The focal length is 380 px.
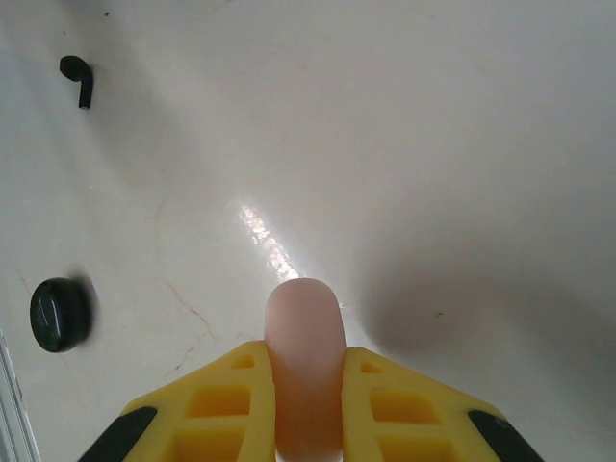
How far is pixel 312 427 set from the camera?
8.3cm

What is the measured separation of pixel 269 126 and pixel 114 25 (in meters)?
0.146

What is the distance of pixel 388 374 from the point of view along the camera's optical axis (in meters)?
0.075

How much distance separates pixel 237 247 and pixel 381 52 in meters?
0.103

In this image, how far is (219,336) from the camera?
7.23 inches

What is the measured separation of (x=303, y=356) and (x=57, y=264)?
26.3 cm

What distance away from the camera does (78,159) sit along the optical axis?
0.840 ft

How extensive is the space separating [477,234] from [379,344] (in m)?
0.053

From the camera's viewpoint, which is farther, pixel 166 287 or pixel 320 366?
pixel 166 287

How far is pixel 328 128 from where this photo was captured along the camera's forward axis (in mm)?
149

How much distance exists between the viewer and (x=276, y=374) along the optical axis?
0.260ft

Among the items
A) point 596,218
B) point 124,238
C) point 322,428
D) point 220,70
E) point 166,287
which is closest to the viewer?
point 322,428

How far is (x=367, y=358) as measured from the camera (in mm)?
82

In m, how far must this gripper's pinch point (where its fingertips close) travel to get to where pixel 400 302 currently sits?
0.053

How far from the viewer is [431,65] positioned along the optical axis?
0.418 ft

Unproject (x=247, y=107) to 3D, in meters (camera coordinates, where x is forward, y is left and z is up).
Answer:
(0.172, 0.026, 0.056)

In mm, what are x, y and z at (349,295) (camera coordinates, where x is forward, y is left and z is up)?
(145, -17, -26)

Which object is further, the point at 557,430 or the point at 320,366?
the point at 557,430

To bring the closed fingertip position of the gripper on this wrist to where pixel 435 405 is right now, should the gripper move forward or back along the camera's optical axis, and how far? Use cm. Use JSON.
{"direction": "back", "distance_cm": 2.9}

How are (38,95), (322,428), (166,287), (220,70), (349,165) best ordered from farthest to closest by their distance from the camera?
(38,95)
(166,287)
(220,70)
(349,165)
(322,428)

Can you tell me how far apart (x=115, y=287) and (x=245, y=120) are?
0.454 ft

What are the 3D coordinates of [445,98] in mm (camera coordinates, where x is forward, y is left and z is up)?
(125, -47, 44)

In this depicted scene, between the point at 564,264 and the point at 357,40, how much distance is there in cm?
10.4

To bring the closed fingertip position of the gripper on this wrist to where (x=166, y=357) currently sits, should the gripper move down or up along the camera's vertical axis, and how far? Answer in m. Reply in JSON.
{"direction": "down", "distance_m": 0.036}

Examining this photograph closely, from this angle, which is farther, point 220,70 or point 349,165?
point 220,70

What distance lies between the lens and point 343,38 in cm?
14.5

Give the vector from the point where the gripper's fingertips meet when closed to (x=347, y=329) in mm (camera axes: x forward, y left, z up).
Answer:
(52, -15, -5)
